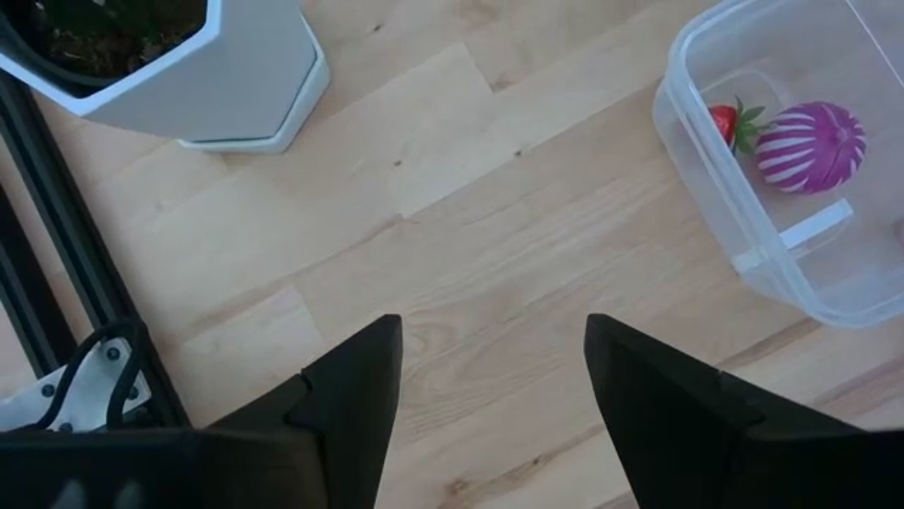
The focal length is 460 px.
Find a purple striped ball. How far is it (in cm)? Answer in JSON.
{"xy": [811, 146], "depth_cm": 26.1}
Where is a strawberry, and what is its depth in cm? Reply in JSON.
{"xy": [732, 119], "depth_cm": 28.1}
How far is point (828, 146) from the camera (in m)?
0.259
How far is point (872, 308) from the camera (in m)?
0.216
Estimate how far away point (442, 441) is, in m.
0.318
